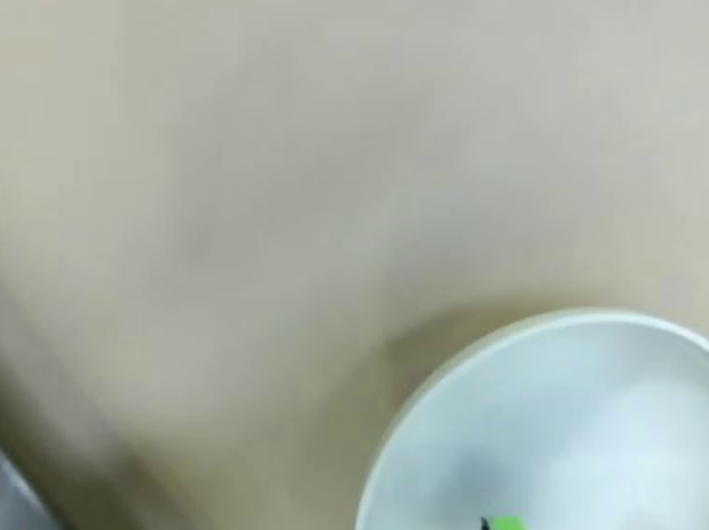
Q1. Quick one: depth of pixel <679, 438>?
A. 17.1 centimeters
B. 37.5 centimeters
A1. A.

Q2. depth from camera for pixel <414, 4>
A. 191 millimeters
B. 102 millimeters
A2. A.

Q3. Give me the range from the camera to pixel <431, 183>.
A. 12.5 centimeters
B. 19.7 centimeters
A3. B.

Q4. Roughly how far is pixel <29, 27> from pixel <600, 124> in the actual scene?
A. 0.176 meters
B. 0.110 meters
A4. A.

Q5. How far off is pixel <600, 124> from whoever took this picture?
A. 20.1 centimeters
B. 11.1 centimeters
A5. A.

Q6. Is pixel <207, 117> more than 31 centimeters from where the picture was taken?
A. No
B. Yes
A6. A.

